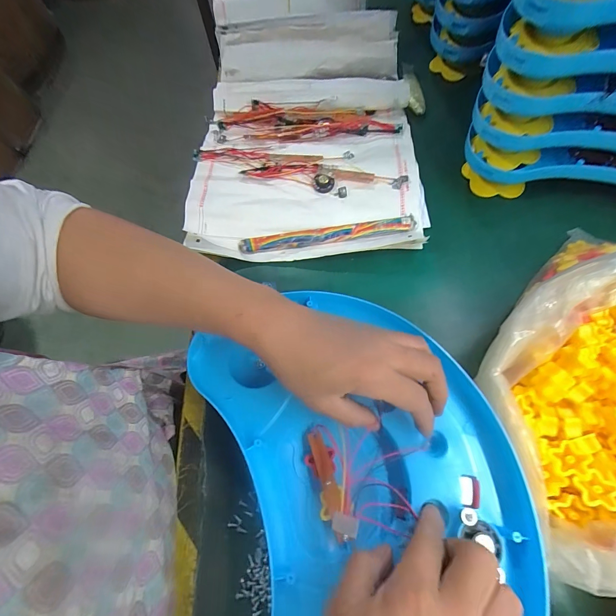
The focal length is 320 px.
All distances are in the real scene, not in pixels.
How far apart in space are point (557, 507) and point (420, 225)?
294 millimetres

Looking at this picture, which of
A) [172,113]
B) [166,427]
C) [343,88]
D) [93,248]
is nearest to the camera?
[93,248]

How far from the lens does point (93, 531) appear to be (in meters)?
0.16

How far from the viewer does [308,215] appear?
1.265 ft

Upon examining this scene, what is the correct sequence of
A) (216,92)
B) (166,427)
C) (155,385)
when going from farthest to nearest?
(216,92) > (155,385) > (166,427)

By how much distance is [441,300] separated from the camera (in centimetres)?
36.2

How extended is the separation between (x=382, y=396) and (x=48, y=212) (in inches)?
10.96

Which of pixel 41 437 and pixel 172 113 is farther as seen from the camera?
pixel 172 113

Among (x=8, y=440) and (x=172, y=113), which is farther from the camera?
(x=172, y=113)

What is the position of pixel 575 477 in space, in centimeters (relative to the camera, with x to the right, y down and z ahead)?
(20.1, 12.7, 23.7)

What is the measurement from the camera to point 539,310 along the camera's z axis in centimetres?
25.5

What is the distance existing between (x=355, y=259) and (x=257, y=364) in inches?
6.52

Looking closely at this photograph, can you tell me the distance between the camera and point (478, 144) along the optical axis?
0.38 meters

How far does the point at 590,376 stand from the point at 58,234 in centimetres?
43.0

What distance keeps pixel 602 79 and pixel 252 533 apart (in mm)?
512

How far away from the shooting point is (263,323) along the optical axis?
215mm

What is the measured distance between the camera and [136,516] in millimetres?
193

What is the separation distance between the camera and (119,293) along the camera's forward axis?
0.26m

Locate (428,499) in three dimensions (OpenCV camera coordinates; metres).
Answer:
(0.092, 0.147, 0.241)

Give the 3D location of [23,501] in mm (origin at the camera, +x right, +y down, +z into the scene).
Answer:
(-126, 86, 140)

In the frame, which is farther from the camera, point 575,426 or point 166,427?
point 166,427

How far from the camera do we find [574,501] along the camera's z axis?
23.6cm

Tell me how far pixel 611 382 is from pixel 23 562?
0.38 meters
